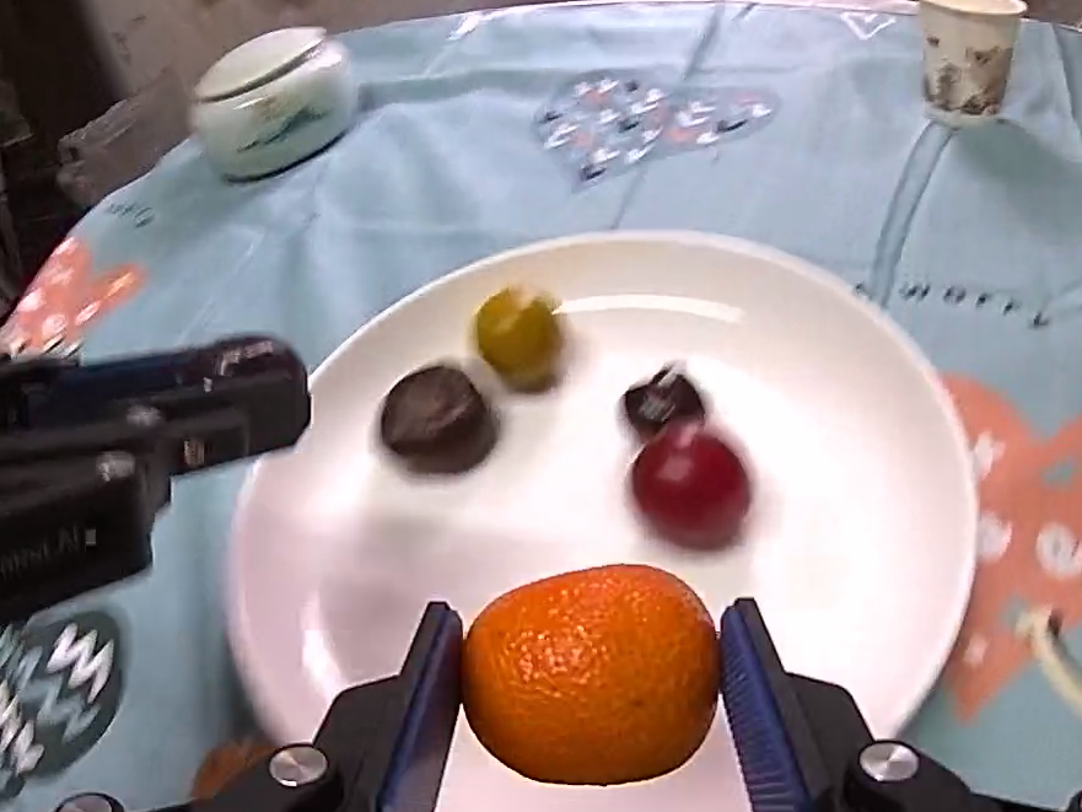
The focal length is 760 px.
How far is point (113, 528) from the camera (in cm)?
9.6
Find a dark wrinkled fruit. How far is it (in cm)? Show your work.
Position in the image: (439, 423)
Edge pixels: (403, 380), (469, 468)
Size in the image = √((469 − 403)² + (468 − 380)²) = 110 px
Physical size ≈ 4.4 cm
Depth = focal length × physical size ÷ size in the image = 760 × 4.4 ÷ 110 = 30.4 cm
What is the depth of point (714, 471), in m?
0.233
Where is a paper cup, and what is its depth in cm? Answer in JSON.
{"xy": [972, 30], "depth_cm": 36.3}
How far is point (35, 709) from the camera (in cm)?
24.8
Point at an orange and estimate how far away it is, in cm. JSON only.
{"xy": [590, 672], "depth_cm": 10.3}
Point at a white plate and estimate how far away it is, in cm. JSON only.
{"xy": [855, 557], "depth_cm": 23.6}
